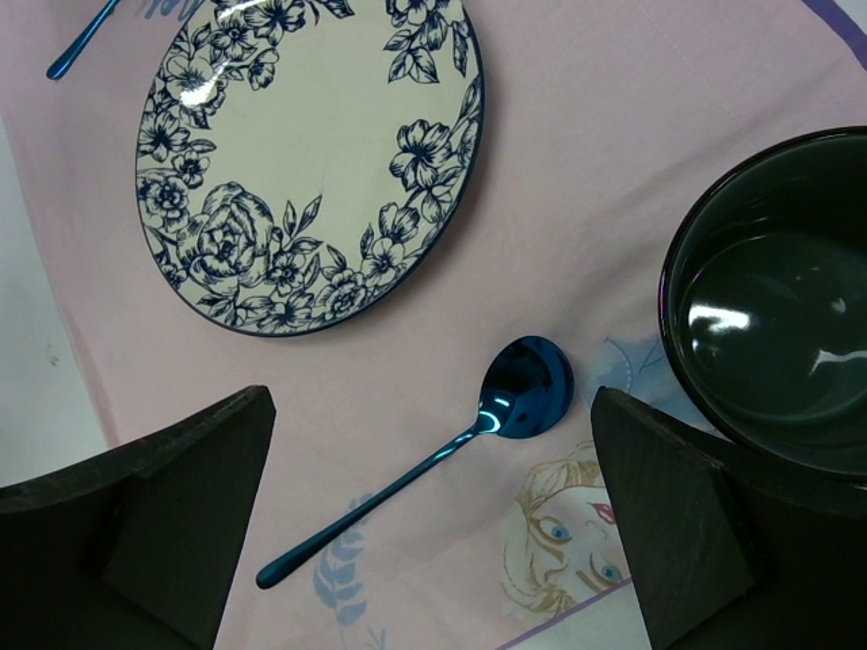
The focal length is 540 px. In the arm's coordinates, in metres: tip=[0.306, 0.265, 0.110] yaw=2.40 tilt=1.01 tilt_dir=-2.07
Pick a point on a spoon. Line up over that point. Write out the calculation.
Spoon: at (529, 386)
Spot straight below the gripper: (504, 391)
Offset right in the picture ≈ 0.011 m
Offset up in the picture ≈ 0.002 m
Picture right, in the arm's axes = (cos(yaw), sin(yaw)) = (cos(2.40), sin(2.40)) = (-0.737, 0.675)
Picture up, in the arm's axes = (-sin(yaw), cos(yaw)) = (-0.675, -0.737)
Move = offset right × picture right + offset up × picture up = 0.011 × (-0.737, 0.675) + 0.002 × (-0.675, -0.737) = (-0.009, 0.006) m
New position = tip + move = (0.306, 0.265) + (-0.009, 0.006) = (0.297, 0.271) m
Length of the move = √((-0.009)² + 0.006²) = 0.011 m
Lined up already (within 0.02 m)? 0.011 < 0.02, so yes
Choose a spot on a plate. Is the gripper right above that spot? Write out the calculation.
Plate: at (312, 127)
Spot straight below the gripper: (504, 391)
Offset right in the picture ≈ -0.107 m
Offset up in the picture ≈ 0.143 m
Picture right, in the arm's axes = (cos(yaw), sin(yaw)) = (cos(2.40), sin(2.40)) = (-0.737, 0.675)
Picture up, in the arm's axes = (-sin(yaw), cos(yaw)) = (-0.675, -0.737)
Move = offset right × picture right + offset up × picture up = -0.107 × (-0.737, 0.675) + 0.143 × (-0.675, -0.737) = (-0.018, -0.178) m
New position = tip + move = (0.306, 0.265) + (-0.018, -0.178) = (0.288, 0.087) m
Length of the move = √((-0.018)² + (-0.178)²) = 0.179 m
Lined up (within 0.02 m)? 0.179 ≥ 0.02, so no
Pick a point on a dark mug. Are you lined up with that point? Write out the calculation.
Dark mug: at (763, 285)
Spot straight below the gripper: (504, 391)
Offset right in the picture ≈ 0.101 m
Offset up in the picture ≈ 0.041 m
Picture right, in the arm's axes = (cos(yaw), sin(yaw)) = (cos(2.40), sin(2.40)) = (-0.737, 0.675)
Picture up, in the arm's axes = (-sin(yaw), cos(yaw)) = (-0.675, -0.737)
Move = offset right × picture right + offset up × picture up = 0.101 × (-0.737, 0.675) + 0.041 × (-0.675, -0.737) = (-0.102, 0.038) m
New position = tip + move = (0.306, 0.265) + (-0.102, 0.038) = (0.204, 0.303) m
Length of the move = √((-0.102)² + 0.038²) = 0.109 m
Lined up (within 0.02 m)? 0.109 ≥ 0.02, so no
